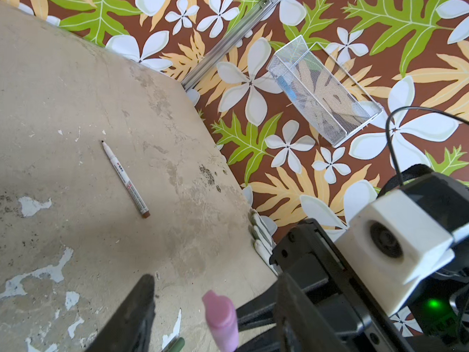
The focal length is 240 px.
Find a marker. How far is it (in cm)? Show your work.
Pixel: (124, 178)
Edge pixels: (103, 141), (147, 217)
Size in pixels = sqrt((147 - 103)^2 + (217 - 141)^2) = 88 px
True size ≈ 13.0 cm
Depth = focal length * true size / size in pixels = 240 * 13.0 / 88 = 35.5 cm
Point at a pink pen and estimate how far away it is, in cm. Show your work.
Pixel: (220, 311)
Edge pixels: (208, 325), (237, 319)
Size in pixels = sqrt((237 - 208)^2 + (325 - 319)^2) = 30 px
True size ≈ 1.3 cm
Depth = focal length * true size / size in pixels = 240 * 1.3 / 30 = 10.4 cm
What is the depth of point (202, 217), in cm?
47.3
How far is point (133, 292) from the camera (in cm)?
8.2
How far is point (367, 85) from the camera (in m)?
0.630
